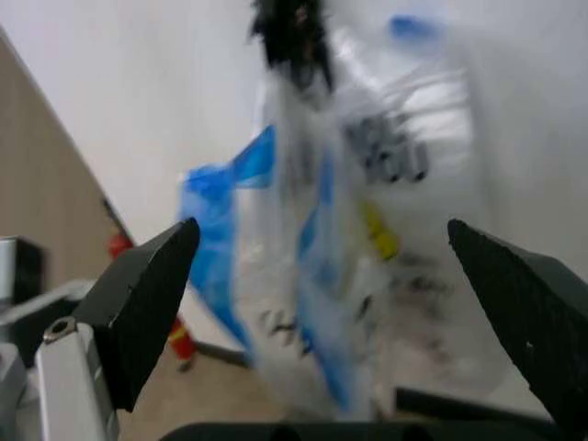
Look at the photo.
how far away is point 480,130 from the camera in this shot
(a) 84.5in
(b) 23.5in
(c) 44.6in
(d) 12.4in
d
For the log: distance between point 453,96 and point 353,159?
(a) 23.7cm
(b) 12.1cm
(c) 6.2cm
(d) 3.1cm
b
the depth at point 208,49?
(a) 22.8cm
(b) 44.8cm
b
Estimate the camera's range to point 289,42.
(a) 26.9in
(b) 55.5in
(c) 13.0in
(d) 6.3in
c
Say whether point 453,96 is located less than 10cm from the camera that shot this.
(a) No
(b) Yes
a
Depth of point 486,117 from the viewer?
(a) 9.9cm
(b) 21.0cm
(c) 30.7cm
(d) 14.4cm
c
